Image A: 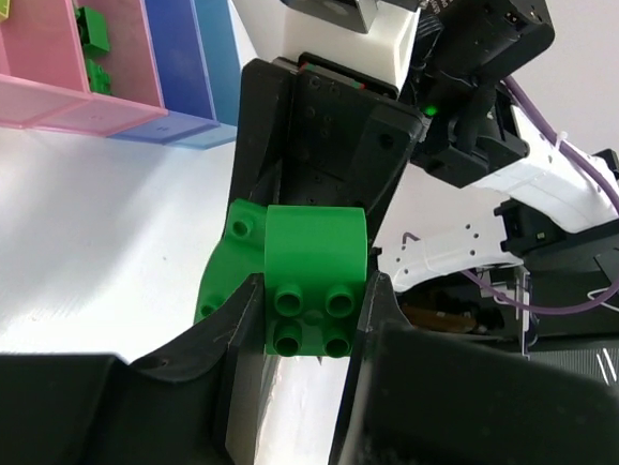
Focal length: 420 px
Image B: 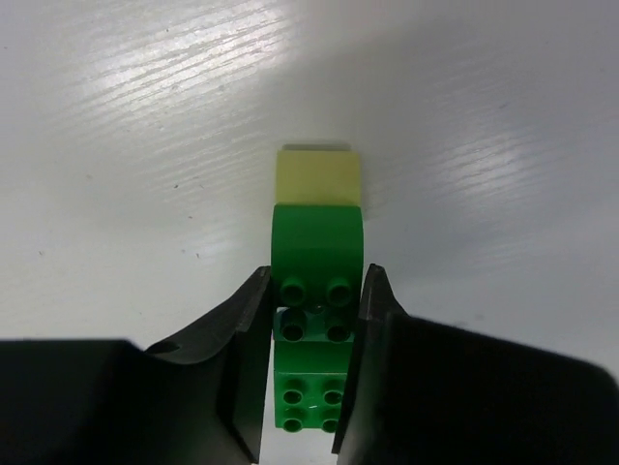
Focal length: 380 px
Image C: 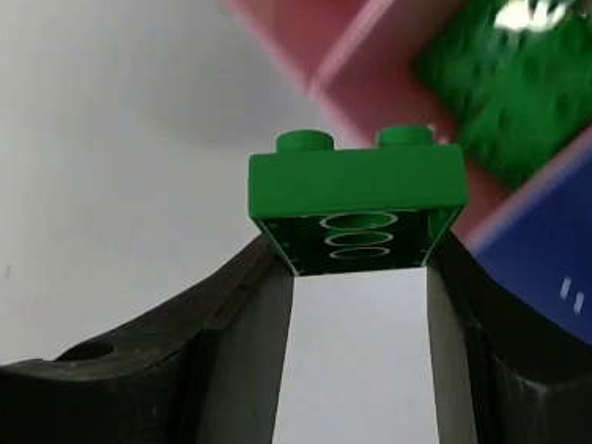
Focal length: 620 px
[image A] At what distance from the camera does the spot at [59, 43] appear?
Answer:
Roughly 28.3 cm.
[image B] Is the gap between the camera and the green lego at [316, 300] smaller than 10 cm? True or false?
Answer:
false
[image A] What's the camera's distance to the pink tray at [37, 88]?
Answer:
It's 24.4 cm away.
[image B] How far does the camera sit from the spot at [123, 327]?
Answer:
20.7 cm or so.
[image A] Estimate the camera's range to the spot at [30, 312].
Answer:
28.8 cm.
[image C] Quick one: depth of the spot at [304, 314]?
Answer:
Its depth is about 33.7 cm.
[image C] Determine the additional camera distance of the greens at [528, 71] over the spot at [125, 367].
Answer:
My estimate is 12.5 cm.
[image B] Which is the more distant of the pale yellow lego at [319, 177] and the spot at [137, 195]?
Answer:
Probably the spot at [137, 195].
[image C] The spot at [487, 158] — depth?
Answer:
I'd estimate 22.2 cm.
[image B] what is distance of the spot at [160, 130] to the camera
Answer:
The camera is 15.1 cm from the spot at [160, 130].
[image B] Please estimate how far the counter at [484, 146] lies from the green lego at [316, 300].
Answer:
My estimate is 9.2 cm.
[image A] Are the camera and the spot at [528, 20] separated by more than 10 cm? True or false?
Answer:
true
